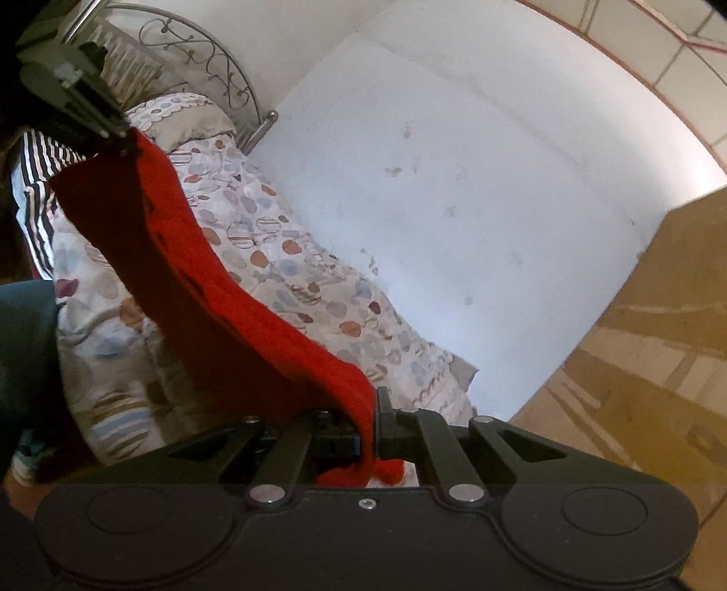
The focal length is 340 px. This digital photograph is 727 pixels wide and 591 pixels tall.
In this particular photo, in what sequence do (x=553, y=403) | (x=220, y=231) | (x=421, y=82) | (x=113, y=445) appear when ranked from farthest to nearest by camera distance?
1. (x=421, y=82)
2. (x=553, y=403)
3. (x=220, y=231)
4. (x=113, y=445)

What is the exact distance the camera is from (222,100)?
4.879ft

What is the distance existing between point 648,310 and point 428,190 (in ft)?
4.078

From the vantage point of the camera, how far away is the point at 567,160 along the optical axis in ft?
4.916

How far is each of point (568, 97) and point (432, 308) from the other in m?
1.552

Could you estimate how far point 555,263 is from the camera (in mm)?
1558

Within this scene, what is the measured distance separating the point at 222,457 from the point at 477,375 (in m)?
1.739

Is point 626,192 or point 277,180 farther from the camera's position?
point 277,180

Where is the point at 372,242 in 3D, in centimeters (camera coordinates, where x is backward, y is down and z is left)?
(-179.2, -38.3, -2.6)

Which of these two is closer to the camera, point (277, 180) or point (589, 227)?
point (589, 227)

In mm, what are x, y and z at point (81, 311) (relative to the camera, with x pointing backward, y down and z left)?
(-316, -3, 363)

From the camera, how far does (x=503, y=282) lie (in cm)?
163.3

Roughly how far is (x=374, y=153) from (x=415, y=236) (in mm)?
542

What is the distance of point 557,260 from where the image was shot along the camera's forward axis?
1.554 meters

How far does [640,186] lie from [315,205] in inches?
76.37

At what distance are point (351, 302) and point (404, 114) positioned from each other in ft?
4.542

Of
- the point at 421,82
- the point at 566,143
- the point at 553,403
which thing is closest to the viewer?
the point at 553,403

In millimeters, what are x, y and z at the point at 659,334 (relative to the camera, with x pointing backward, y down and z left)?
(-875, 72, -1036)

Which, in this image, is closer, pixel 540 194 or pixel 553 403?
pixel 553 403

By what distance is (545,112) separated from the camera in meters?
1.503

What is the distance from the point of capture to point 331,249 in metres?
1.849

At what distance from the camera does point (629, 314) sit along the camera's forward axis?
118.9 cm

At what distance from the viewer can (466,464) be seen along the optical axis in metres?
0.066
